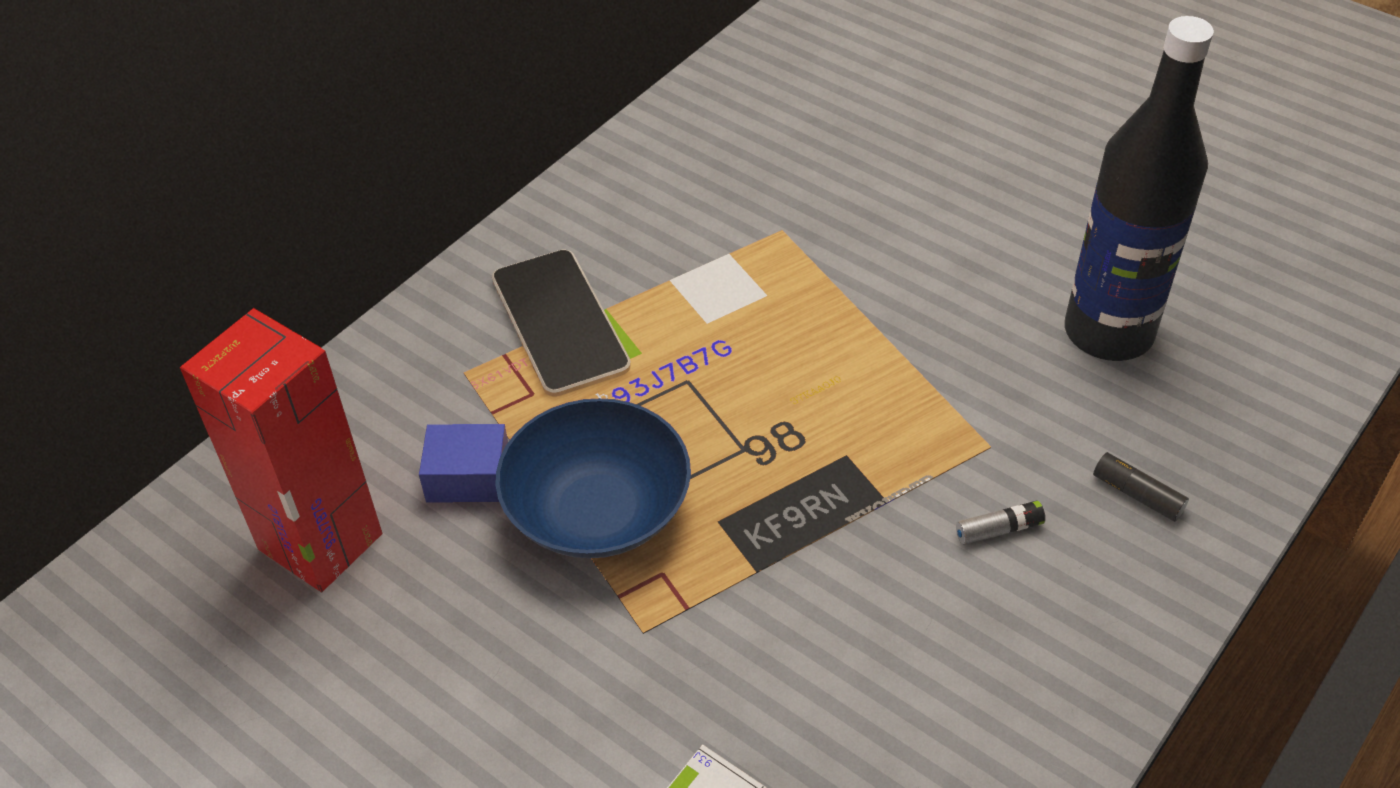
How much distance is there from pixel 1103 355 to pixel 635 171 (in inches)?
18.29

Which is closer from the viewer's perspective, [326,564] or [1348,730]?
[1348,730]

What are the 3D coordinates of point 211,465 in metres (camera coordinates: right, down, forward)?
(-0.388, 0.057, 1.185)

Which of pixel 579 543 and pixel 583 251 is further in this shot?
pixel 583 251

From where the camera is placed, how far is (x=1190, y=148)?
108.6 centimetres

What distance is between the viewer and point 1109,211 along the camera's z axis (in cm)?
113.4

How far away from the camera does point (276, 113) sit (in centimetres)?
140.8

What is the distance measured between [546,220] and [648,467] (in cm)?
31.5

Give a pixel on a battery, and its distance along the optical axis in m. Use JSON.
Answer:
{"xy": [1000, 522], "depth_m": 1.112}

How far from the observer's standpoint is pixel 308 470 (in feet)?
3.355

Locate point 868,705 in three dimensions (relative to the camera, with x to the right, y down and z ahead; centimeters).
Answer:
(11.7, 21.6, 103.4)

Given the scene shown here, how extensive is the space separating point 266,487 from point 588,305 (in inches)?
13.89

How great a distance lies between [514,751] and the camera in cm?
101.7

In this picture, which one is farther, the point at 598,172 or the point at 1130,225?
the point at 598,172

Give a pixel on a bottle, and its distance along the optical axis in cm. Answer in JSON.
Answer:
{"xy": [1142, 208], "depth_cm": 111.1}

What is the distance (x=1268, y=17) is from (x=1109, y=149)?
54.6cm

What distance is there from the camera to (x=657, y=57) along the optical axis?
6.186ft

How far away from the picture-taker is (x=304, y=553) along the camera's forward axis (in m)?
1.067

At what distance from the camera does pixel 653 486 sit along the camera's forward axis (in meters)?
1.148
